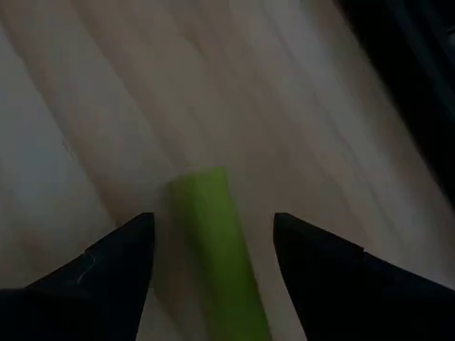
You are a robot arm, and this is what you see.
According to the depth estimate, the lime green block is 11 cm from the camera.
